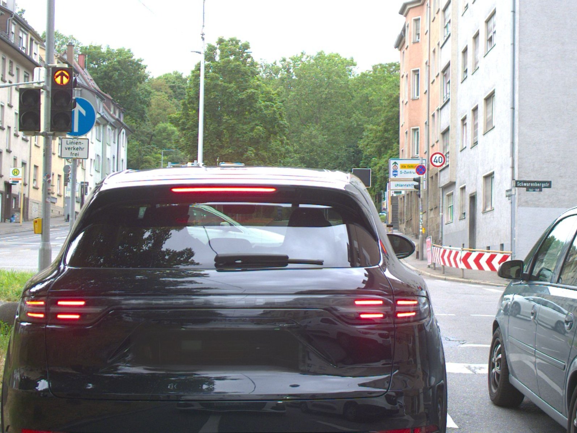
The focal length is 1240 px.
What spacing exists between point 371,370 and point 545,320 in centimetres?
323

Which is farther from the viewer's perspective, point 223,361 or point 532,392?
point 532,392

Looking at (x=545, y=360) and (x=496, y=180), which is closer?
(x=545, y=360)

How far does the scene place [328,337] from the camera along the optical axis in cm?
493

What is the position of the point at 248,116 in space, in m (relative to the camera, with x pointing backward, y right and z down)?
(-61.69, -2.00, -4.96)

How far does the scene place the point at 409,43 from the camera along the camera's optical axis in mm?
76560

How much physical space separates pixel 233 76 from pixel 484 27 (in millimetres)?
20261

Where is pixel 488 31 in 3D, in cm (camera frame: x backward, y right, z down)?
(-4491, 726, -669)

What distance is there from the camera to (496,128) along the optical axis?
42931 mm

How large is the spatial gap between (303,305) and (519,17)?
3457 cm

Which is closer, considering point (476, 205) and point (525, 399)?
point (525, 399)

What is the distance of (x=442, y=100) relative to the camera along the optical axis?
59.8m

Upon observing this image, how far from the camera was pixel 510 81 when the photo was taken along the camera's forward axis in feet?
131

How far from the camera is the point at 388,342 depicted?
497 cm

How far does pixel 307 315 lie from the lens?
4881 millimetres

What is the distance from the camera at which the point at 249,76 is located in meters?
64.1

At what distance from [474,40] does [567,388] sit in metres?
42.9

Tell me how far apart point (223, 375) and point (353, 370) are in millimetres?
514

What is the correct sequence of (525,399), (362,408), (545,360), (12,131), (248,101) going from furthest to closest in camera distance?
(12,131) → (248,101) → (525,399) → (545,360) → (362,408)

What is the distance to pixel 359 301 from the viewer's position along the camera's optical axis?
501 cm

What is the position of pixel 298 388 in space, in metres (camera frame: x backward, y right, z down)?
(-4.84, 0.04, 0.67)

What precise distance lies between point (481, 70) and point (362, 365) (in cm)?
4249

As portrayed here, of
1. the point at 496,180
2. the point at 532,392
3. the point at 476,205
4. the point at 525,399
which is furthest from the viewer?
the point at 476,205
